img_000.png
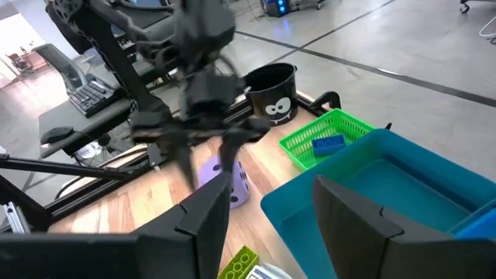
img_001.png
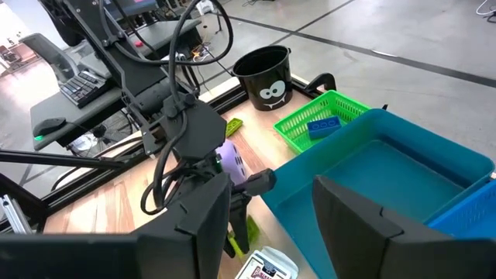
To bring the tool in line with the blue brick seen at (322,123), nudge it right.
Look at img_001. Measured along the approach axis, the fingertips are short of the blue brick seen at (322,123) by 370 mm.
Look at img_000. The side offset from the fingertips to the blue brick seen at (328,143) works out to 145 mm to the right.
